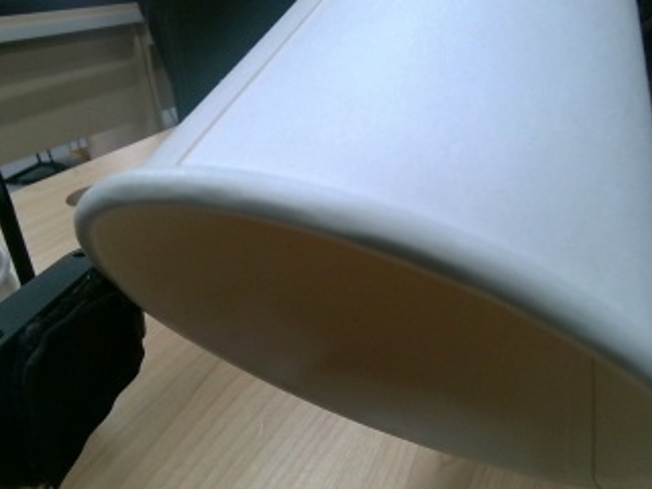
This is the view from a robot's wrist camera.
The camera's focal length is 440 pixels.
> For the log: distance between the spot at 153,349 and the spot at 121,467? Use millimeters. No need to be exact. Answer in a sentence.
That's roughly 73mm.
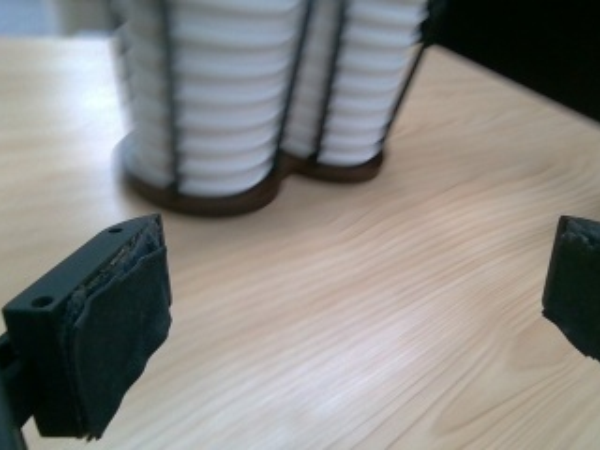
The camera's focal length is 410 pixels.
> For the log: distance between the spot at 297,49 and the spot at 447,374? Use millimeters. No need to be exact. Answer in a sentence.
That's roughly 187mm.
